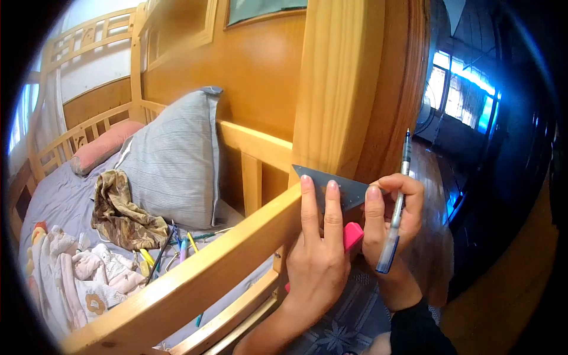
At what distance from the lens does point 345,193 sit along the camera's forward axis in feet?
0.664

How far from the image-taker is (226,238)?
0.491 feet

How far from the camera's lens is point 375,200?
17.3 centimetres

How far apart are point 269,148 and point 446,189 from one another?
237.0cm

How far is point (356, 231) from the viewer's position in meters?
0.182

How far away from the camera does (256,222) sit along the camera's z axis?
0.172m

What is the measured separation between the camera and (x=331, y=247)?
6.74 inches

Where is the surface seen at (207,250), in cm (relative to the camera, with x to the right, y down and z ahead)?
(-6.8, 5.7, 13.7)

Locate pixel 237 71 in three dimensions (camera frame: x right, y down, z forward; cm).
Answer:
(-13.4, -30.2, 41.6)

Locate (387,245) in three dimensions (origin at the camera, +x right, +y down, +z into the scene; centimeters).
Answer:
(10.0, 6.2, 15.4)

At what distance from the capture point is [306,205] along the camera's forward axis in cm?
19.7

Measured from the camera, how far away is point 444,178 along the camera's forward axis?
1.827m

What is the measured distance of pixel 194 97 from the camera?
41.4 cm

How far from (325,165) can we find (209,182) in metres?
0.344
